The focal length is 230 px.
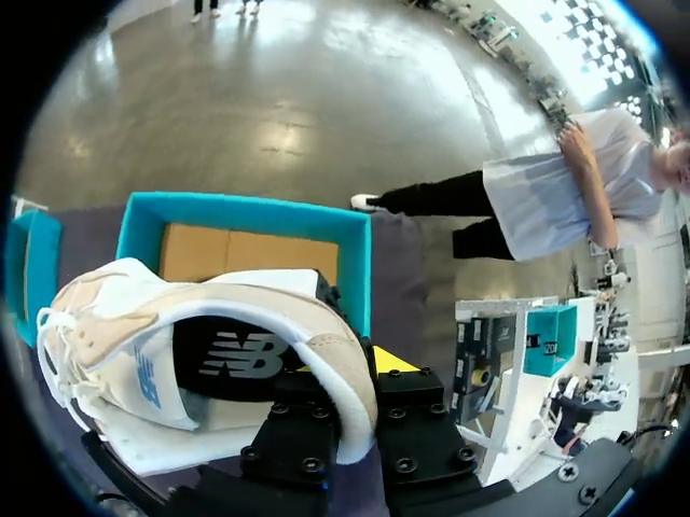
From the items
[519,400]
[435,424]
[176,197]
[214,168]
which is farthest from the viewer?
[214,168]

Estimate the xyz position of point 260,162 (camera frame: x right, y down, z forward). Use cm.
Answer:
(-59.2, -61.1, 116.0)

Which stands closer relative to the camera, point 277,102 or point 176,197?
point 176,197

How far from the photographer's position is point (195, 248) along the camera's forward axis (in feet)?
1.091

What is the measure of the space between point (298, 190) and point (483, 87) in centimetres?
391.5

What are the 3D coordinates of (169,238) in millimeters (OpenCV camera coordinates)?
(-354, -49, 311)

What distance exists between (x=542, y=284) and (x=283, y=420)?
3277 mm

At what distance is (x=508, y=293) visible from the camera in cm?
188.2

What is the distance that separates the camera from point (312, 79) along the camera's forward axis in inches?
54.51

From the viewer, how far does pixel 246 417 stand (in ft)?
0.311

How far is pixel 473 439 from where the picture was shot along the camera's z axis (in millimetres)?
830

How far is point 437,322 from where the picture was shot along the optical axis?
517 millimetres

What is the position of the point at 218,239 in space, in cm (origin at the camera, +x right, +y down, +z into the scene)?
(-25.6, -4.6, 35.2)

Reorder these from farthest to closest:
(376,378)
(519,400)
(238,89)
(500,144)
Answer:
1. (500,144)
2. (238,89)
3. (519,400)
4. (376,378)

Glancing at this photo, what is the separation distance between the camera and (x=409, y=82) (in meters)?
1.825

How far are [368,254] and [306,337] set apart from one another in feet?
0.792

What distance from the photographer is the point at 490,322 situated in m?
0.969

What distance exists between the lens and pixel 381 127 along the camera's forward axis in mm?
1547

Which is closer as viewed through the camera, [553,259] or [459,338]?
[459,338]

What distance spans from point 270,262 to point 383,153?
1.420 m

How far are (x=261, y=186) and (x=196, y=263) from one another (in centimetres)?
96.3

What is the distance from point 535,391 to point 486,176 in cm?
109.1
